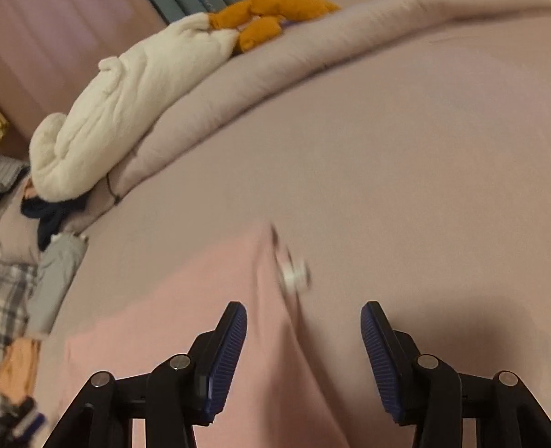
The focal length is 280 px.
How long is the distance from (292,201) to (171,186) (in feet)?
0.89

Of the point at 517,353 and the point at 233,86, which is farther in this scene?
the point at 233,86

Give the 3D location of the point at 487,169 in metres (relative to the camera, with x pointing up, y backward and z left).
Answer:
(0.048, -0.185, -0.174)

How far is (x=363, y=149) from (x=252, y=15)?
0.51 metres

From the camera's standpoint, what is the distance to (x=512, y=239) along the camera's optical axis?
5.68 inches

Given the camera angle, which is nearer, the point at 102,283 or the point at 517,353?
the point at 517,353

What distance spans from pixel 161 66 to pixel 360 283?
561mm

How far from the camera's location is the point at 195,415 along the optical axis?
0.209 ft

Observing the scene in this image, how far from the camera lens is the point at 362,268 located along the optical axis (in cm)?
19.7

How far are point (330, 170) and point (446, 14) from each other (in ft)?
1.34

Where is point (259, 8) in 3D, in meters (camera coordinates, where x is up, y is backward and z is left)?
(0.500, -0.523, 0.054)

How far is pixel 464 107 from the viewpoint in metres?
0.24

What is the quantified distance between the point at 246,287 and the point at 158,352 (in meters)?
0.12

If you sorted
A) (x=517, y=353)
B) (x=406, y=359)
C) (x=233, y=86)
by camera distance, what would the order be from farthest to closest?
1. (x=233, y=86)
2. (x=517, y=353)
3. (x=406, y=359)

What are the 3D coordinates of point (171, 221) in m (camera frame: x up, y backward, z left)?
(0.004, -0.386, 0.148)

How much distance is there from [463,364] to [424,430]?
11.1cm

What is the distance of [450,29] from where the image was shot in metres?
0.36

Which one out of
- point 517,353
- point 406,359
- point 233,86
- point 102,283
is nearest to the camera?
point 406,359

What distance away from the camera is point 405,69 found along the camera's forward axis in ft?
1.10

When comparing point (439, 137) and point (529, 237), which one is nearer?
point (529, 237)

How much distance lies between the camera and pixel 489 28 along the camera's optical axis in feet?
1.03

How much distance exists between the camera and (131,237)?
43.3 centimetres

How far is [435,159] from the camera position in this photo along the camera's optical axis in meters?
0.22
